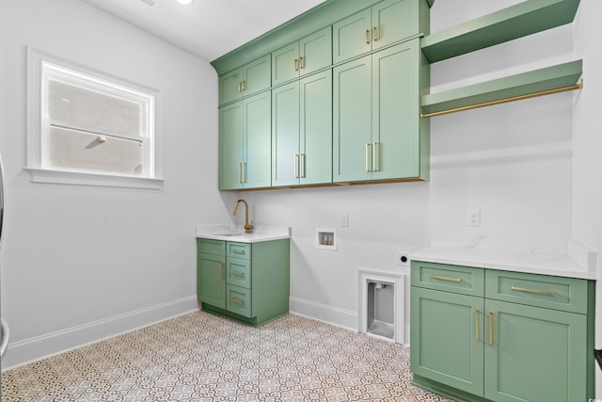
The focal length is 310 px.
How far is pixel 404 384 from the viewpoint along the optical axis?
2.07 m

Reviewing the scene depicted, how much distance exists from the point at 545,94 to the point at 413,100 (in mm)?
787

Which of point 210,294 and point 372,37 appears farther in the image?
point 210,294

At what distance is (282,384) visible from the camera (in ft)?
6.82

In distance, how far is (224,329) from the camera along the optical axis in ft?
9.87

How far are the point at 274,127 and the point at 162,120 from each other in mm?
1151

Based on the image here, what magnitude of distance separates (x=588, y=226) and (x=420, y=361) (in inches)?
47.4

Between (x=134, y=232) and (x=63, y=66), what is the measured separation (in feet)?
4.94

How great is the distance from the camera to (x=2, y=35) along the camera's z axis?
7.40ft

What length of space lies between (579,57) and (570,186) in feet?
2.56

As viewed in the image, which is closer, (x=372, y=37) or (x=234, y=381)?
(x=234, y=381)

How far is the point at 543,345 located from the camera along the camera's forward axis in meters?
1.62

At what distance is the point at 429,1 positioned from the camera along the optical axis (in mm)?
2453

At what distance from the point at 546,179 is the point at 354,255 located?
1.59 m

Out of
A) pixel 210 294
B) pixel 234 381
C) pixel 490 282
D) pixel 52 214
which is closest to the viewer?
pixel 490 282

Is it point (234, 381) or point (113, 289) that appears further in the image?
point (113, 289)

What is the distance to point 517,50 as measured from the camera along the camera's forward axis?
221cm

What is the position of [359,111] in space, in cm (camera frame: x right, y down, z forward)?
(49, -75, 262)

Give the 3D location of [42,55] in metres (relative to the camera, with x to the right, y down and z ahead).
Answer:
(-2.01, -1.14, 2.44)

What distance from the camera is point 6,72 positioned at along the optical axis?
227 centimetres

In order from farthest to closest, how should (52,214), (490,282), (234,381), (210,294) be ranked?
1. (210,294)
2. (52,214)
3. (234,381)
4. (490,282)

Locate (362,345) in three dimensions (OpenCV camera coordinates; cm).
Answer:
(52, 121, 264)

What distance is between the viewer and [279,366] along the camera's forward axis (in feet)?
7.54
